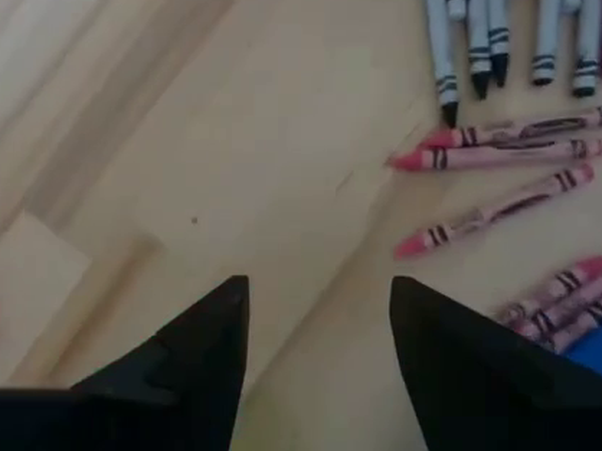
Vertical direction only, in the image: which way is the grey crayon @ 589,15 from the pink crayon @ 573,177, up or down? Return JSON.
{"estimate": "up"}

To bring the pink crayon @ 573,177 over to the silvery-grey crayon @ 439,62, does the robot need to move it down or up in the image? Return JSON.
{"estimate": "up"}

Going by the photo, to move the silvery-grey crayon @ 439,62 to where the grey crayon @ 589,15 is, would you go right or left? Return JSON.
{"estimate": "right"}

in the photo, which way should the gripper shift sideways to get in line with the pink crayon @ 573,177? Return JSON.
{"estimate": "right"}

